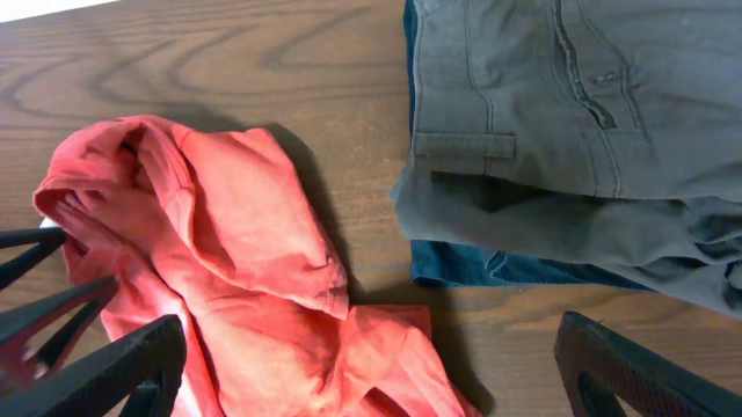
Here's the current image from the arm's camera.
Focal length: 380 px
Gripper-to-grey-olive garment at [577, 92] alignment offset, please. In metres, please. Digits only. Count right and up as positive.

+0.121, +0.042

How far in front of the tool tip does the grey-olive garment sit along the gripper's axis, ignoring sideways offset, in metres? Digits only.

0.153

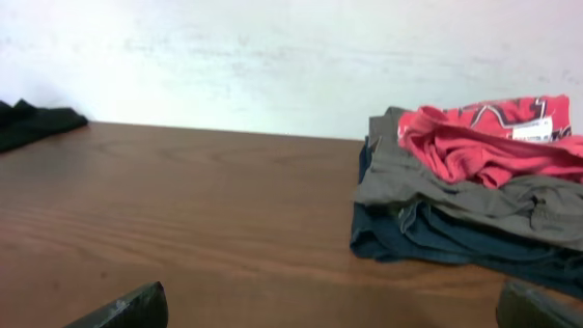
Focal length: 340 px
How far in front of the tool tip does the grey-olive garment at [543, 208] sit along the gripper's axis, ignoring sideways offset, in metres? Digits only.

0.190

